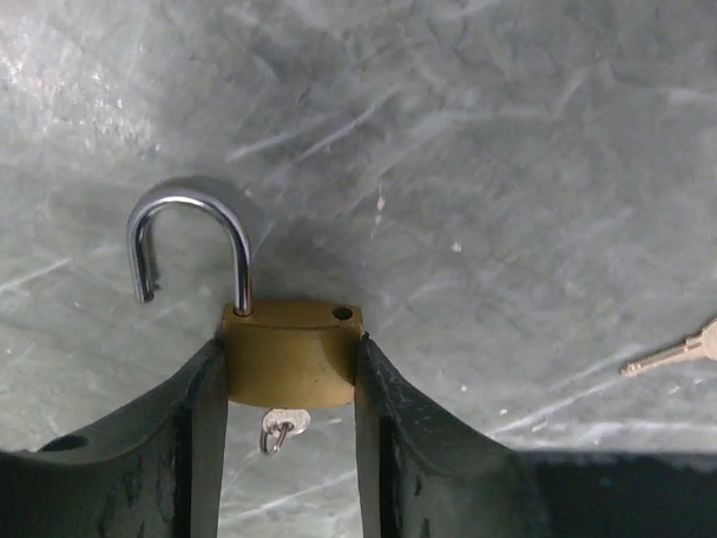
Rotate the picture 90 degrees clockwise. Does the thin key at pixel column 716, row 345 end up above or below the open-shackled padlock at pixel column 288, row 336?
below
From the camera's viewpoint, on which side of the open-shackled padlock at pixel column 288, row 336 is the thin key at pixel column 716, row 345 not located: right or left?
left
